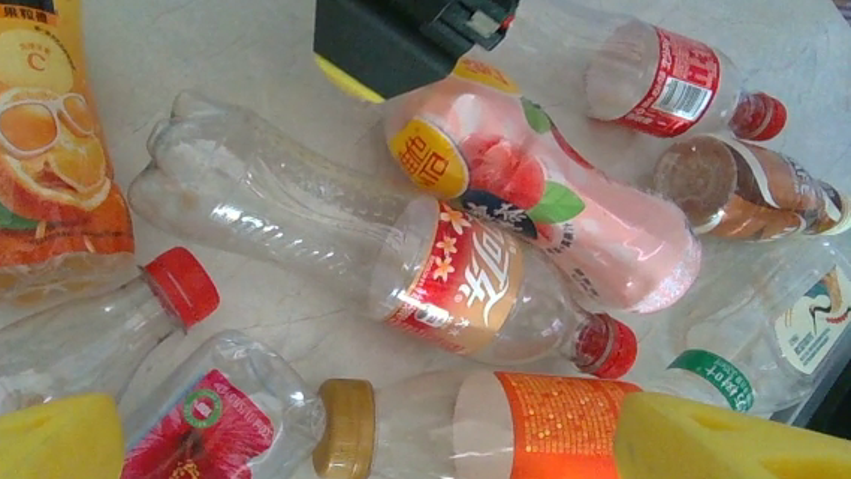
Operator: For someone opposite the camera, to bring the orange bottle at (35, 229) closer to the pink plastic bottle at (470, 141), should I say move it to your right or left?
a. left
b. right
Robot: a. left
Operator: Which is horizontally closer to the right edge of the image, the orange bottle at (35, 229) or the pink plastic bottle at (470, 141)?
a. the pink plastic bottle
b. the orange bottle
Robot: a. the pink plastic bottle
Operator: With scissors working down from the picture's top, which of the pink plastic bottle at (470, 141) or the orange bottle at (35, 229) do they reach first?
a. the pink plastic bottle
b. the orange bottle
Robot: a. the pink plastic bottle
